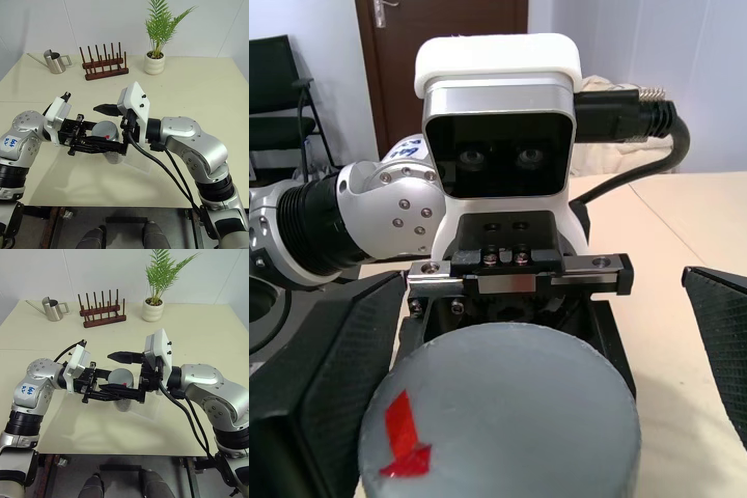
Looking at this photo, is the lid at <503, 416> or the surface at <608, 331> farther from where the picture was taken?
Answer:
surface at <608, 331>
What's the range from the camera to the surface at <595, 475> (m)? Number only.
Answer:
0.061
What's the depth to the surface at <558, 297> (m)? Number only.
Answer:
0.134
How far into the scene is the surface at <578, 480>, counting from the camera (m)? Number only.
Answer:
0.060
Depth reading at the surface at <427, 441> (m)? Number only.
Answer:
0.066
